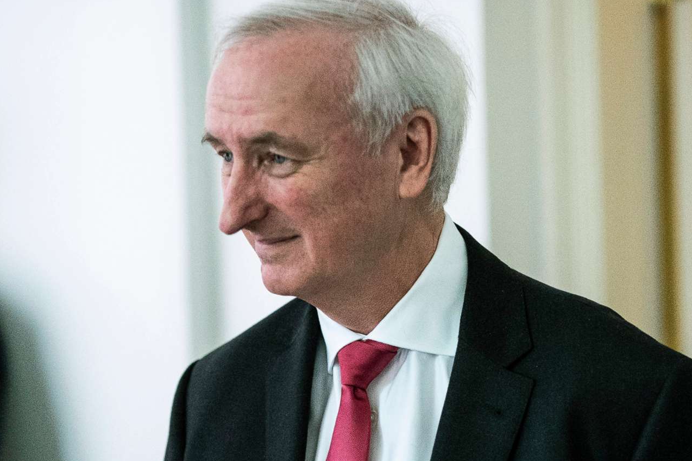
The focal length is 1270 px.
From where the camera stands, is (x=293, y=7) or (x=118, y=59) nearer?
(x=293, y=7)

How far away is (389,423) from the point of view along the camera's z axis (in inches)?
53.8

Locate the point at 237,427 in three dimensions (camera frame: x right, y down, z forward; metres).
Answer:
(-0.12, 0.23, 1.46)

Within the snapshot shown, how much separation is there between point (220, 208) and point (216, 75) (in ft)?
3.26

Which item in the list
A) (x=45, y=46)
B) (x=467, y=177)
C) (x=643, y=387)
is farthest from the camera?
(x=45, y=46)

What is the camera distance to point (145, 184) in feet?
7.67

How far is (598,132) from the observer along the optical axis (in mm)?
2139

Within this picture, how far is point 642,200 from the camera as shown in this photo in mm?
2238

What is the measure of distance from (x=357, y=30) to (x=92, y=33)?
48.0 inches

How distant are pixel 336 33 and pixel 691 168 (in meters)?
1.15

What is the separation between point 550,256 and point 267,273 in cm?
89

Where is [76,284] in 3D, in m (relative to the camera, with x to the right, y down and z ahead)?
(-0.50, 0.10, 2.42)

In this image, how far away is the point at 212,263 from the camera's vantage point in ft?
7.63

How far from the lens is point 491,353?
4.32 ft

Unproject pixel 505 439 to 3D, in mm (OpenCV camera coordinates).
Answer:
(161, 211, 1267)

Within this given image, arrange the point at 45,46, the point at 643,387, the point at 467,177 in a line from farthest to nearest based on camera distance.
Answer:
the point at 45,46 → the point at 467,177 → the point at 643,387

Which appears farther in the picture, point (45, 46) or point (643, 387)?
point (45, 46)

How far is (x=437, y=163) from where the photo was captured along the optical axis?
137 cm

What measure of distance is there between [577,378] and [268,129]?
0.40 meters

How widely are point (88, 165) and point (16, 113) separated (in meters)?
0.22

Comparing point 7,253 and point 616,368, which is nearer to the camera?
point 616,368

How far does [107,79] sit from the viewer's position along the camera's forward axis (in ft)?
7.83

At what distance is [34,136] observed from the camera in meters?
2.49
